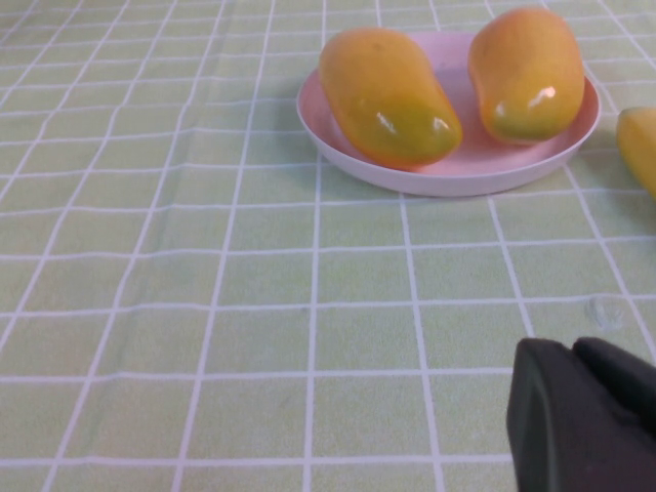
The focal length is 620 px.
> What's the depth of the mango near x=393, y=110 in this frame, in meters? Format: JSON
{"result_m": 0.335}
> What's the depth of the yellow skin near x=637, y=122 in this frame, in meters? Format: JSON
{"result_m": 0.346}
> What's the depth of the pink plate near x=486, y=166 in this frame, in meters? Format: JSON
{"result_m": 0.367}
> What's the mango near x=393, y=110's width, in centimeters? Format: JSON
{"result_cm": 6.1}
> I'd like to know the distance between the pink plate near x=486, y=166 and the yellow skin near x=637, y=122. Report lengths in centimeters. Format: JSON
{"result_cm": 8.3}
